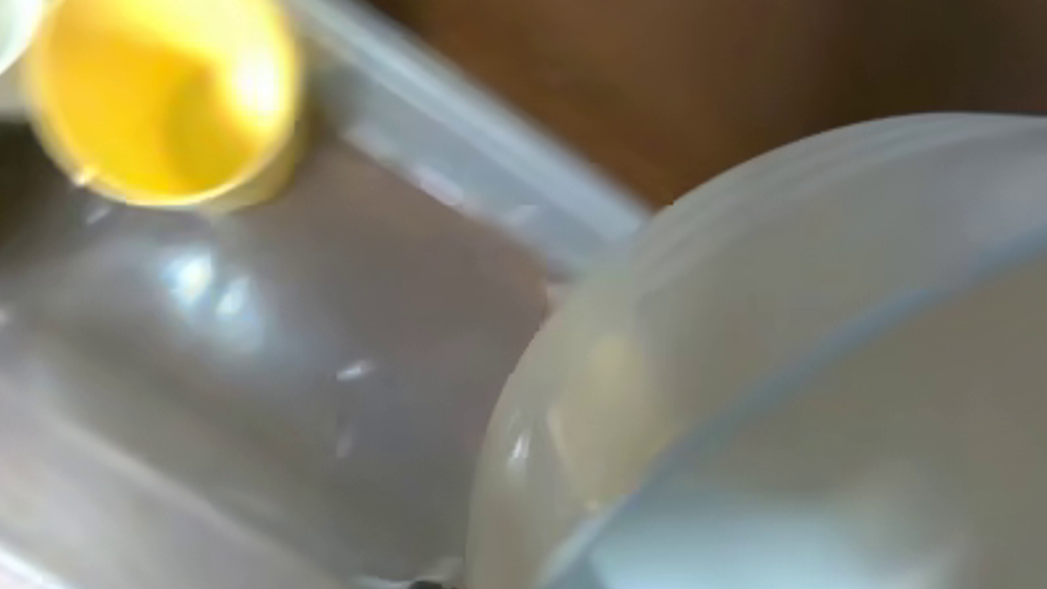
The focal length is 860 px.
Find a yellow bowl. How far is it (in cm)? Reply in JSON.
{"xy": [161, 61], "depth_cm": 29.8}
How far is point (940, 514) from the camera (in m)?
0.133
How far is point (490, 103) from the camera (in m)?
0.350
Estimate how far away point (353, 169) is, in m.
0.345
